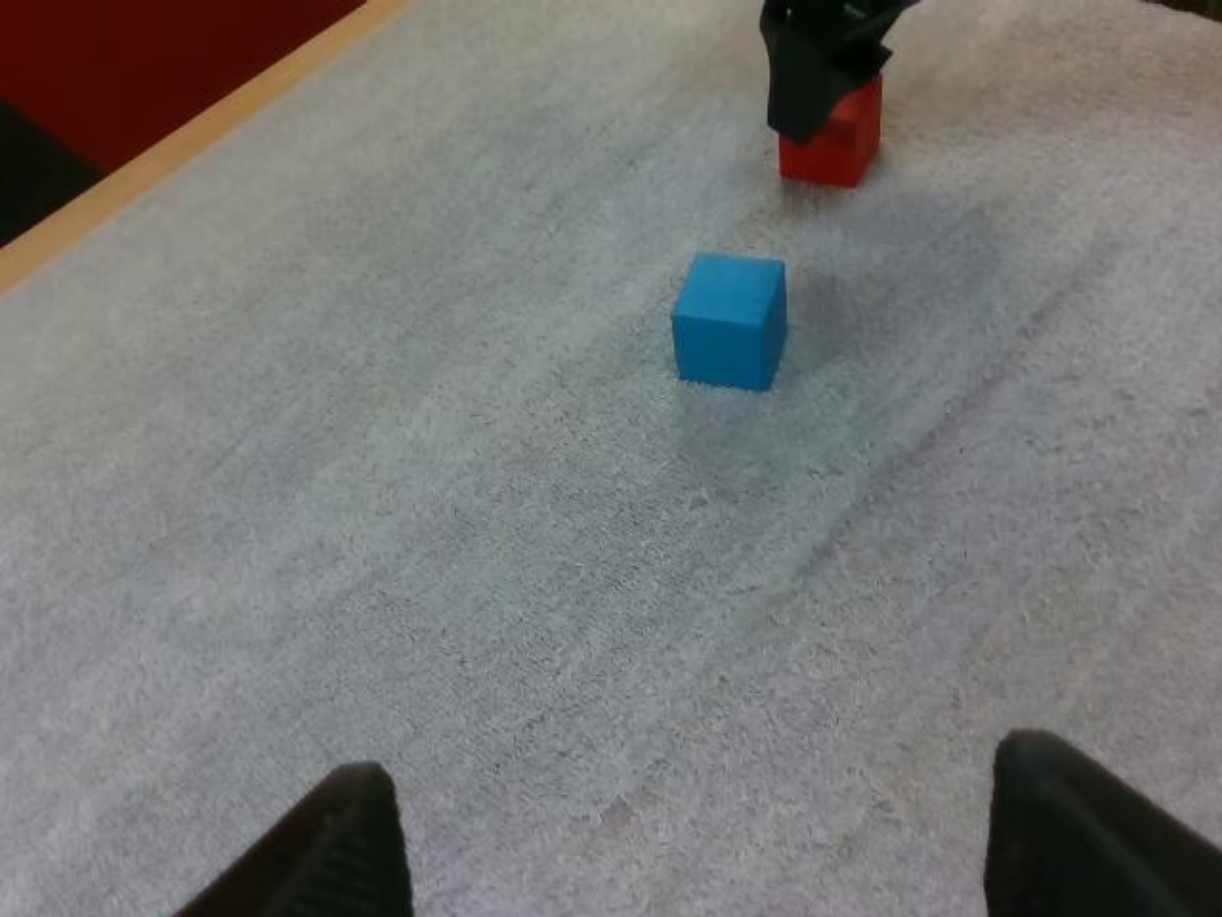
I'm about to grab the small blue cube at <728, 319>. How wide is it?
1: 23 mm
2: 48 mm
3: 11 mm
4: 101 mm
2

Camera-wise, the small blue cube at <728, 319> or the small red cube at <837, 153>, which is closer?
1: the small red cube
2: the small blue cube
2

